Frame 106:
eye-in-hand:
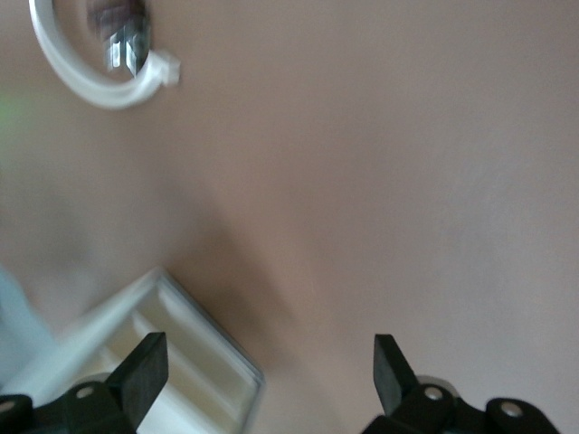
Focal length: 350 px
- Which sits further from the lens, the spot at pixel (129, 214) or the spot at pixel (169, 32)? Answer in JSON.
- {"estimate": "spot at pixel (129, 214)"}
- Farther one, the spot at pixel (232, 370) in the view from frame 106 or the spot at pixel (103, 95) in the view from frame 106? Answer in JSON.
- {"estimate": "spot at pixel (232, 370) in the view from frame 106"}
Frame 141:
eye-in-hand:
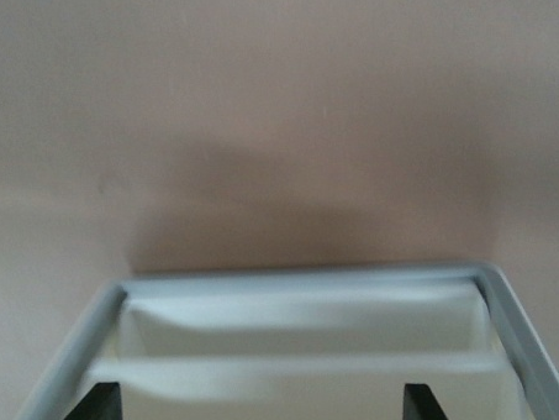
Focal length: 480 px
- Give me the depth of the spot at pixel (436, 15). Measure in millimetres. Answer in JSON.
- {"estimate_mm": 257}
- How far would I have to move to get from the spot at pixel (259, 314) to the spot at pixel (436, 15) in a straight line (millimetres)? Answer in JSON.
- {"estimate_mm": 221}
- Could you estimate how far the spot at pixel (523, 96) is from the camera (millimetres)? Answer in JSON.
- {"estimate_mm": 272}
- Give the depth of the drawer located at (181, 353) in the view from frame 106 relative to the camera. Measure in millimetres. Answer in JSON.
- {"estimate_mm": 552}
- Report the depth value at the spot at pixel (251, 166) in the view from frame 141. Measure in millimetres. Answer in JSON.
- {"estimate_mm": 313}
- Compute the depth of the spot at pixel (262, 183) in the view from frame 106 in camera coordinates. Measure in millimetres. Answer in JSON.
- {"estimate_mm": 436}
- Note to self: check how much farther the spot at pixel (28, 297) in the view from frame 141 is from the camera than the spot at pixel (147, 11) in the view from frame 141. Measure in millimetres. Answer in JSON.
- {"estimate_mm": 118}
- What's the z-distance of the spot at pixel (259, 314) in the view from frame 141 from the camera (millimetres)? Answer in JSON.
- {"estimate_mm": 341}
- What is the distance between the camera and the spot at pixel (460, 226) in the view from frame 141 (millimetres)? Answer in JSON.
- {"estimate_mm": 317}
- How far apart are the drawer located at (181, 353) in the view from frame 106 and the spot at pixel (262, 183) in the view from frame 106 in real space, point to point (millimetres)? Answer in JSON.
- {"estimate_mm": 314}
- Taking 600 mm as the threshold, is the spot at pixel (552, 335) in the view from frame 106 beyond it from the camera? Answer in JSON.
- {"estimate": false}
